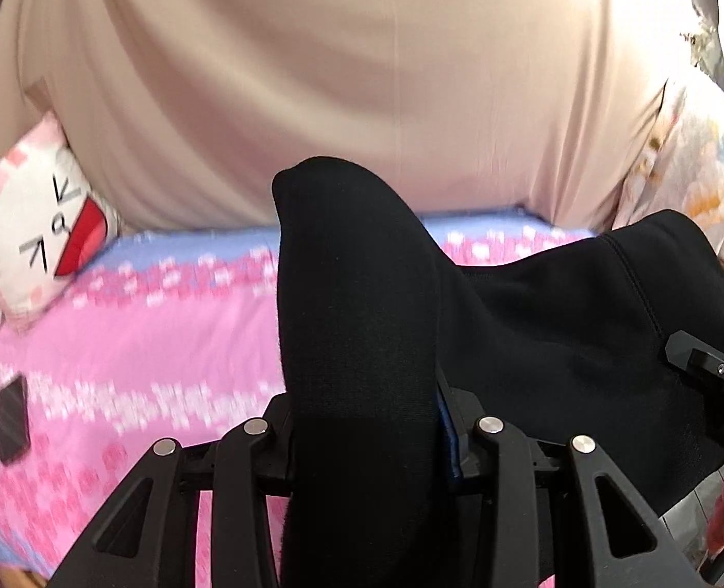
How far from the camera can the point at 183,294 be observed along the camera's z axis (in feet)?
1.51

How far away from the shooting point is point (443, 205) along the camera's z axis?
2.016 feet

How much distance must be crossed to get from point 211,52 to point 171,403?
475mm

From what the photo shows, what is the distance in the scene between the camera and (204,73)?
34.2 centimetres

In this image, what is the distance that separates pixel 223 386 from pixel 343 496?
0.31 metres

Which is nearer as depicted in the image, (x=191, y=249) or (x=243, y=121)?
(x=243, y=121)

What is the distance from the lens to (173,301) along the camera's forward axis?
445 mm

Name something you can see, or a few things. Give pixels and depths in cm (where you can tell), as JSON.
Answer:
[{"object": "cat-face pillow", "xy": [34, 237]}, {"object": "black pants", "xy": [555, 309]}, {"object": "beige curtain", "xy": [323, 77], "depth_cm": 37.9}, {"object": "dark phone", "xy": [14, 412]}]

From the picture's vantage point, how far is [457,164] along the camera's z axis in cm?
51.9

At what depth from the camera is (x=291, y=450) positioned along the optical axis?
0.07 m

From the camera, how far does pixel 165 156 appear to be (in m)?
0.45

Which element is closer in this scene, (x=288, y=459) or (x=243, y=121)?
(x=288, y=459)

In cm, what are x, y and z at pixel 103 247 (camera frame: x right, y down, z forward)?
(-58.3, -9.7, 53.2)

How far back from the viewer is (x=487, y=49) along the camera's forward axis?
0.36 meters

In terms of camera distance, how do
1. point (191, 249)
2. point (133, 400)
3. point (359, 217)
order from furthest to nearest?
point (191, 249) > point (133, 400) > point (359, 217)

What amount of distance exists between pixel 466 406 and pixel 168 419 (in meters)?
0.34

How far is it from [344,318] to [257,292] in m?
0.41

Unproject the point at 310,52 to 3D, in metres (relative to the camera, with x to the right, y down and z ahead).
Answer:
(-0.076, -0.339, 0.348)
